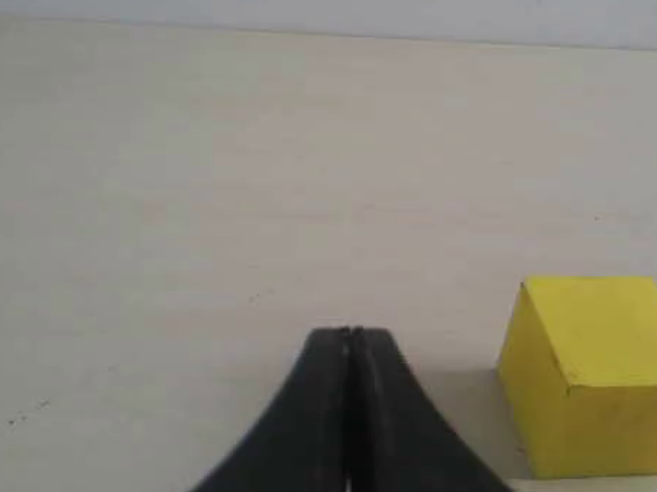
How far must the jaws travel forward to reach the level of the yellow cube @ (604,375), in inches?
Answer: 5.0 inches
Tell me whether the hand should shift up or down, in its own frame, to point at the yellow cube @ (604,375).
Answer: down
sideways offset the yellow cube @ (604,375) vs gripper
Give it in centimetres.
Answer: right by 9.4 centimetres
